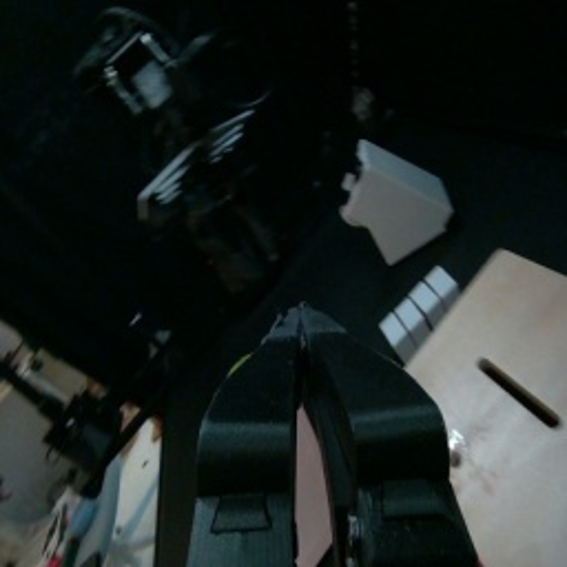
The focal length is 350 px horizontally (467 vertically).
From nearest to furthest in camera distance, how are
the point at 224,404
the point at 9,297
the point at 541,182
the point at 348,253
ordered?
the point at 224,404, the point at 541,182, the point at 348,253, the point at 9,297

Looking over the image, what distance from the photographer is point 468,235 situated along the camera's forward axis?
0.491m

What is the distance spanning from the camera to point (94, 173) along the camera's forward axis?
2.792 ft

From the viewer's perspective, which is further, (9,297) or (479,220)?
(9,297)

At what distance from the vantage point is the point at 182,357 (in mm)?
916

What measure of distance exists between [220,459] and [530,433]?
0.738 ft

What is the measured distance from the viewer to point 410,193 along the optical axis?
0.500 m

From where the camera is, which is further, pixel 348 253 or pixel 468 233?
pixel 348 253

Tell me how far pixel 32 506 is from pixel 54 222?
153.7cm

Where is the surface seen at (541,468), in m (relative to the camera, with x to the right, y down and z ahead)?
(0.150, 0.082, 0.202)

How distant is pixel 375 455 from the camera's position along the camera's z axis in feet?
0.232

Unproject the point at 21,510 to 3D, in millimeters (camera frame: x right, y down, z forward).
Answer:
(-1355, 881, 1768)

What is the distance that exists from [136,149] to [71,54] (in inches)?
7.65

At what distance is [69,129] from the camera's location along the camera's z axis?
0.808m

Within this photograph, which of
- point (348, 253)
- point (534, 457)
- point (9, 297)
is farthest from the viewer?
point (9, 297)

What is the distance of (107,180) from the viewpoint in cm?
86.4

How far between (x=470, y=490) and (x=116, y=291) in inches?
36.75

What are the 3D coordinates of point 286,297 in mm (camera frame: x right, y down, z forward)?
(4, 26, 737)

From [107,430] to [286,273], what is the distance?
56.2 centimetres

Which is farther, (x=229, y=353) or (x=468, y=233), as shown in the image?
(x=229, y=353)

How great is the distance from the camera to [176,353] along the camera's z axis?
0.967m

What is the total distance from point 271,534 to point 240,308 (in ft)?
2.549

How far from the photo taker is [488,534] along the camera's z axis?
202 mm
